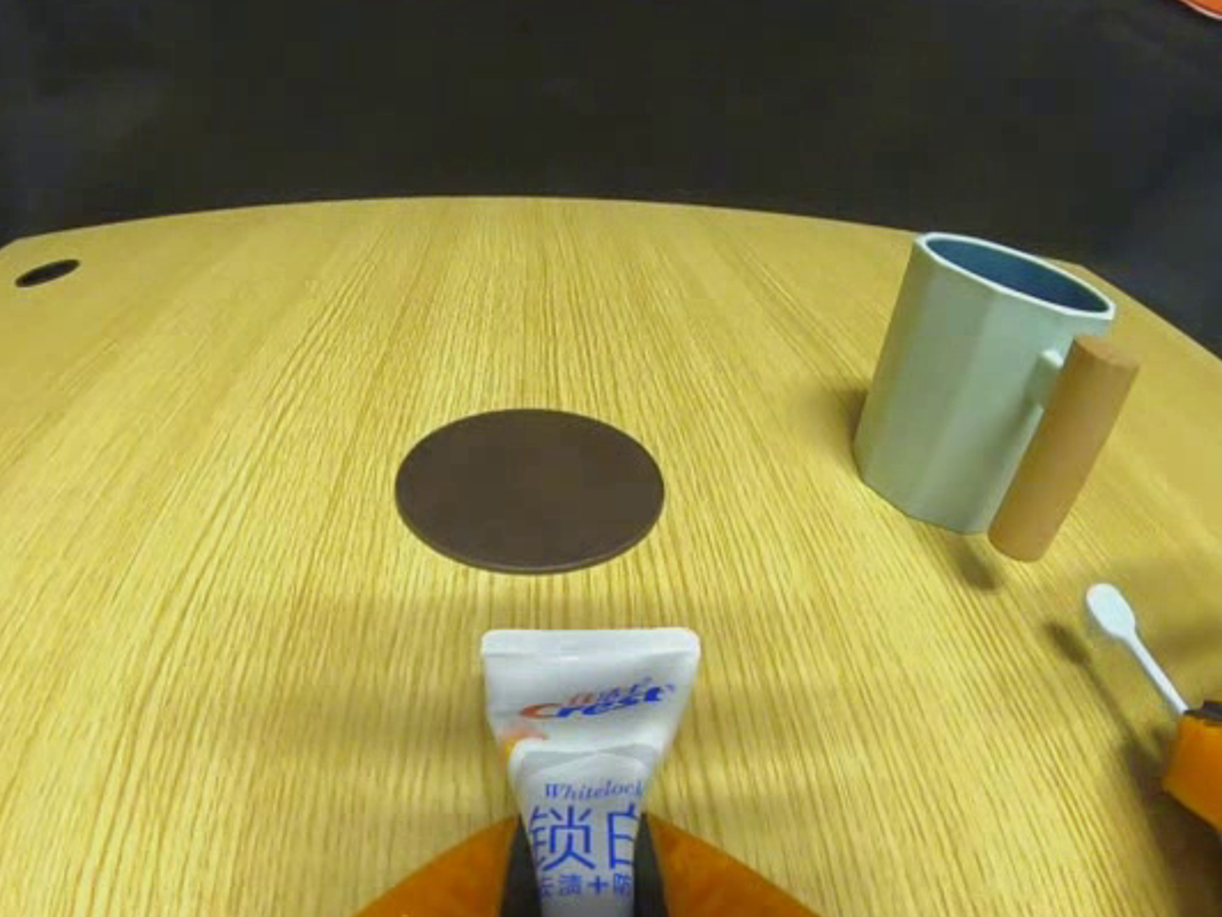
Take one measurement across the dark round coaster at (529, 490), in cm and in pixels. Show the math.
Real size ≈ 9.6 cm
Edge pixels: (396, 491), (664, 491)
Size in the image = 664 − 396 = 268 px
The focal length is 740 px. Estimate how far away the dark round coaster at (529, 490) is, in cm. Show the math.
Depth = focal length × real size ÷ size in the image = 740 × 9.6 ÷ 268 = 26.5 cm
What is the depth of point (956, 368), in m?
0.215
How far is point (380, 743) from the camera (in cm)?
17.6
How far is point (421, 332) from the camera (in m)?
0.367
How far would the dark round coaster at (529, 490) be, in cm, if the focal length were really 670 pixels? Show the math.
Depth = focal length × real size ÷ size in the image = 670 × 9.6 ÷ 268 = 24.0 cm
